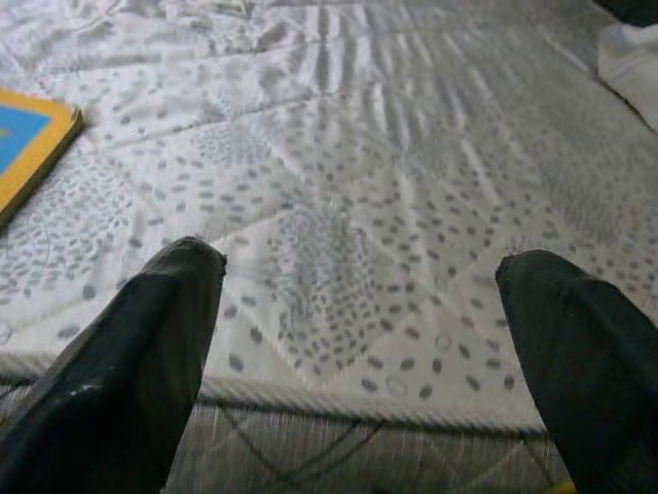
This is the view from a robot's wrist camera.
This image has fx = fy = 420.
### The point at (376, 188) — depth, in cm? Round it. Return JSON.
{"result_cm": 31}

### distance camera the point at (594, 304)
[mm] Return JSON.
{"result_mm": 70}

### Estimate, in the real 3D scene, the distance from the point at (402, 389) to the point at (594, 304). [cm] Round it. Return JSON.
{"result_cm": 15}

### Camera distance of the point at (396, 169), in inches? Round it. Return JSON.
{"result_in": 13}

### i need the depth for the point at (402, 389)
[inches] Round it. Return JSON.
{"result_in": 8}

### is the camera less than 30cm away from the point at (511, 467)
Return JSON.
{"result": true}

